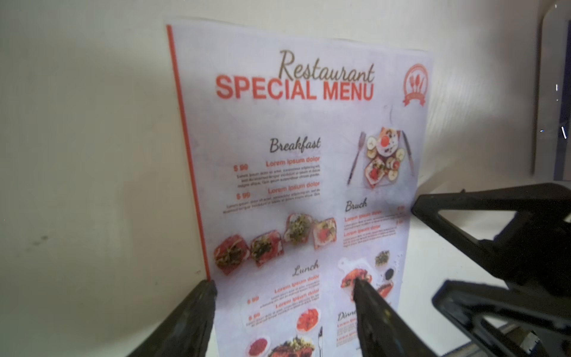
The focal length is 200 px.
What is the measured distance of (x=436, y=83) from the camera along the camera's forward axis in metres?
0.125

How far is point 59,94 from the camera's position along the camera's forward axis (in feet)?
0.208

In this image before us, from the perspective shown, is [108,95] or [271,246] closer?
[108,95]

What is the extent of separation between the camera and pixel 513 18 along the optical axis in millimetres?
138

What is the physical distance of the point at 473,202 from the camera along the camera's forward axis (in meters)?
0.125

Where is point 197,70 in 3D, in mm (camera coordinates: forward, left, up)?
(76, 34, 38)

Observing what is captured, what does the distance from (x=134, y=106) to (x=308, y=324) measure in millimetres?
148

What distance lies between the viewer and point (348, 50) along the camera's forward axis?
9.7 centimetres

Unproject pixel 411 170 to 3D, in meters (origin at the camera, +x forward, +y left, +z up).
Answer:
(0.136, -0.087, 0.005)

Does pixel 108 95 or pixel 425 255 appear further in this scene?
pixel 425 255

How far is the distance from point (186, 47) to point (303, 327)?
6.17 inches

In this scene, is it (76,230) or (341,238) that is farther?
(341,238)

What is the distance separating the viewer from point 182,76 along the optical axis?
0.075m

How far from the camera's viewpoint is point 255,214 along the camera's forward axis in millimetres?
100

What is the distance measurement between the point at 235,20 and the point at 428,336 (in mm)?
297

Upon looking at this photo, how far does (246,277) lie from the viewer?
0.348 feet
